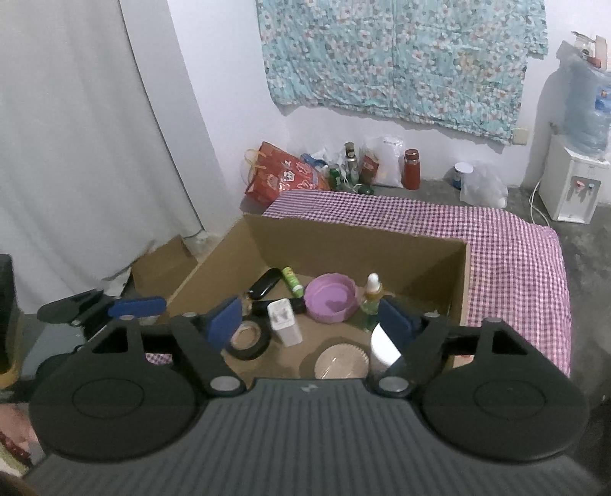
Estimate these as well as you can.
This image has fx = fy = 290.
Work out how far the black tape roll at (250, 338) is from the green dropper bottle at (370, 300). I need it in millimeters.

roughly 178 millimeters

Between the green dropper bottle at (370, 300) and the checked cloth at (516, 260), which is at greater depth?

the checked cloth

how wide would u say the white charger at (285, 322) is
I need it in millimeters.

roughly 32 millimeters

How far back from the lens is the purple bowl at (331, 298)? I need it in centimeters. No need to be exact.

roughly 41 centimeters

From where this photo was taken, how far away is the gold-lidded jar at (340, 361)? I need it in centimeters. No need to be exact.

roughly 30 centimeters

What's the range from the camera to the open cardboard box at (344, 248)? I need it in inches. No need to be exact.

roughly 15 inches

